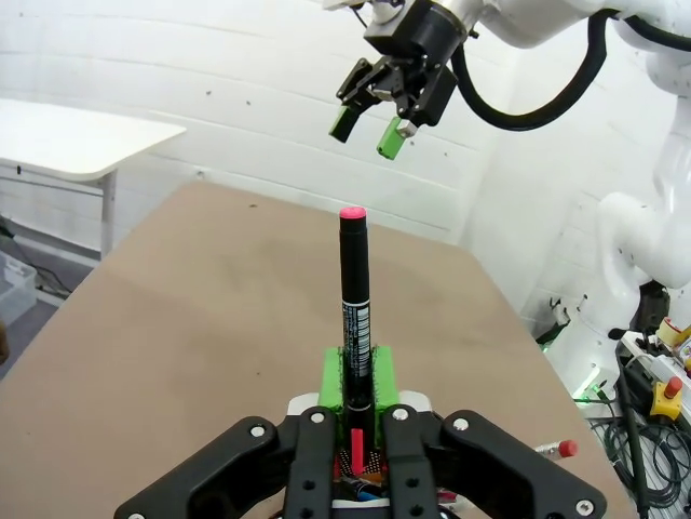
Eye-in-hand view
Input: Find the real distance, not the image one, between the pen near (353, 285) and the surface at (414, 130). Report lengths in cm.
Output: 26.4 centimetres.
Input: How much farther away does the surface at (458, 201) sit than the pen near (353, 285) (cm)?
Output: 156.3 centimetres.
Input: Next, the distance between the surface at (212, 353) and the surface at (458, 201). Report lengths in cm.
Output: 153.3 centimetres.
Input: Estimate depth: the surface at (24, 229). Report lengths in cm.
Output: 162.1 centimetres.
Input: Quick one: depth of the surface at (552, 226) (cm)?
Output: 172.8 centimetres.
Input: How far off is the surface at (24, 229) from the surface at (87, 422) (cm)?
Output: 212.5 centimetres.
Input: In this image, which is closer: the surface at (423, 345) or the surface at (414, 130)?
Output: The surface at (414, 130).
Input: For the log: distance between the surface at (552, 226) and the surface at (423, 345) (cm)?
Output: 160.7 centimetres.
